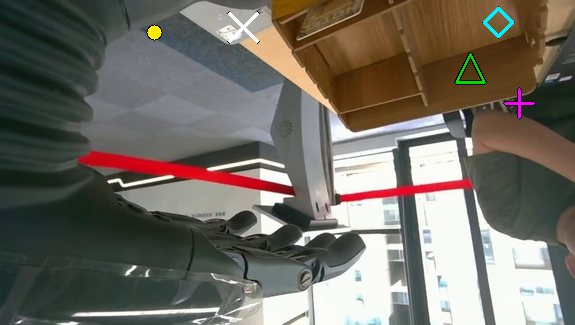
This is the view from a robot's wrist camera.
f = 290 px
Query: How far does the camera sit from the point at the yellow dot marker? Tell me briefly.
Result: 1612 millimetres.
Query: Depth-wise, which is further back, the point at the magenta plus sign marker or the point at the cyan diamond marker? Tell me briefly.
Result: That's the point at the magenta plus sign marker.
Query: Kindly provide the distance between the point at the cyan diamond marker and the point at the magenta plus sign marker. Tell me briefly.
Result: Around 547 millimetres, point to point.
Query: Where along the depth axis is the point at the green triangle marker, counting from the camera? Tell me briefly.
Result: Roughly 306 millimetres.
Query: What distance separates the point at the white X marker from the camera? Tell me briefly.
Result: Somewhere near 334 millimetres.
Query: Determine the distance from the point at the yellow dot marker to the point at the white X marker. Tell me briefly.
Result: Somewhere around 1563 millimetres.
